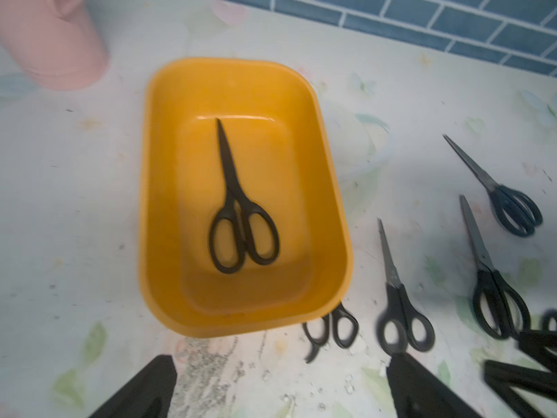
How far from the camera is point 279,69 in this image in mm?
258

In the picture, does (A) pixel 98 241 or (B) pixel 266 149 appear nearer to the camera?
(A) pixel 98 241

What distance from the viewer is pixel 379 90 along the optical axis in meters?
0.366

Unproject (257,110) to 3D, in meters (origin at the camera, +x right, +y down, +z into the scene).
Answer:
(-0.026, -0.113, 0.296)

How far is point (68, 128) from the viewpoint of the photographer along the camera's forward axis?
259mm

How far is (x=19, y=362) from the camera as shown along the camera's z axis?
184 mm

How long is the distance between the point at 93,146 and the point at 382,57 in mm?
430

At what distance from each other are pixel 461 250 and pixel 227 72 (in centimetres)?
34.0

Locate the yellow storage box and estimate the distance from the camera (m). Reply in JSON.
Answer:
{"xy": [156, 217], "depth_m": 0.193}

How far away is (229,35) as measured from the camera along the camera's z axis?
353 millimetres

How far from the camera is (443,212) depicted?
0.996ft

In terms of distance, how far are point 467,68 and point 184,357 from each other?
60.0 centimetres

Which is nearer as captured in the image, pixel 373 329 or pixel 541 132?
pixel 373 329

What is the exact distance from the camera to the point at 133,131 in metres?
0.270

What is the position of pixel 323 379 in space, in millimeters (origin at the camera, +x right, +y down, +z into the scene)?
(42, 150, 214)

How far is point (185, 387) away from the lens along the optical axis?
195 mm

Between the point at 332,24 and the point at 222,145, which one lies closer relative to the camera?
the point at 222,145

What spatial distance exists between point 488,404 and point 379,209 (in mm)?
216
